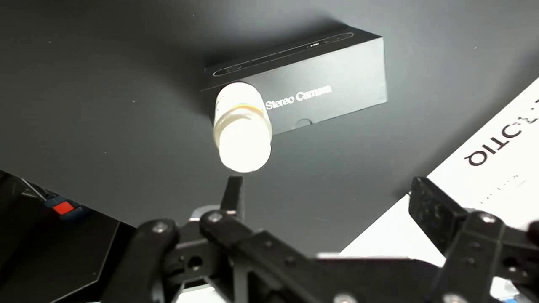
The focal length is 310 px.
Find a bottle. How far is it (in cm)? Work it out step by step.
Pixel: (242, 125)
Edge pixels: (214, 127), (271, 127)
Size in the image = 271 - 214 = 57 px
Real size: about 4.9 cm
Distance from the camera = focal length * real size / size in the image = 310 * 4.9 / 57 = 26.6 cm
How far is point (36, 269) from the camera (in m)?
0.852
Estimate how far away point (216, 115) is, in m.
0.285
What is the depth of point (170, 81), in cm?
41.4
